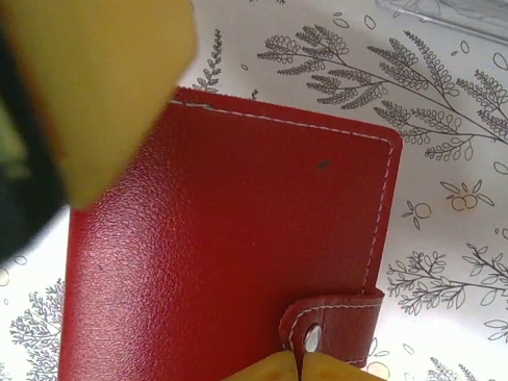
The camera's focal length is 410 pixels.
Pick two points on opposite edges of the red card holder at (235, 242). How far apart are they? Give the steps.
Actual size ≈ 8.1 cm
Opposite edges: (67, 271), (378, 310)
Apparent size = √((378 - 67)² + (310 - 271)²) = 313 px
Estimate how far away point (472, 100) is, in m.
0.143
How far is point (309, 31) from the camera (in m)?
0.151
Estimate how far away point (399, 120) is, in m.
0.148
